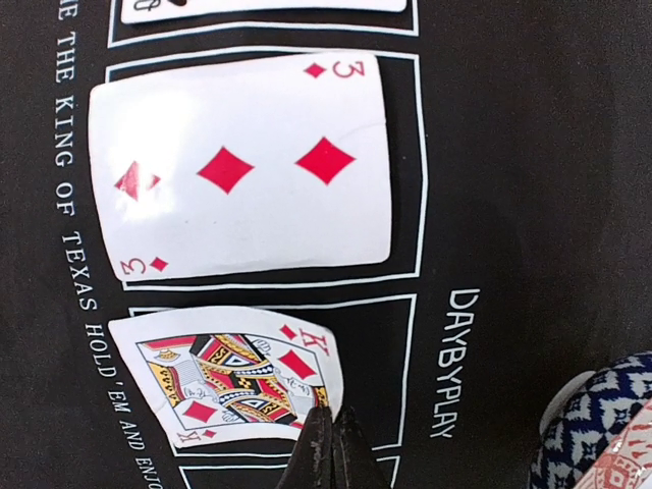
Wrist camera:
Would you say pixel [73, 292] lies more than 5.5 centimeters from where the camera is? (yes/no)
yes
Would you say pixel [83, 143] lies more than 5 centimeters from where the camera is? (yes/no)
yes
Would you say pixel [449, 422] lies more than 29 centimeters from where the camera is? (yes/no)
no
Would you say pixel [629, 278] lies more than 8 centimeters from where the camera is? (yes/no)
yes
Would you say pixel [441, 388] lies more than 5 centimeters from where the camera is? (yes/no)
yes
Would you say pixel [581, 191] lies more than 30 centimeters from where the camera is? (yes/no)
no
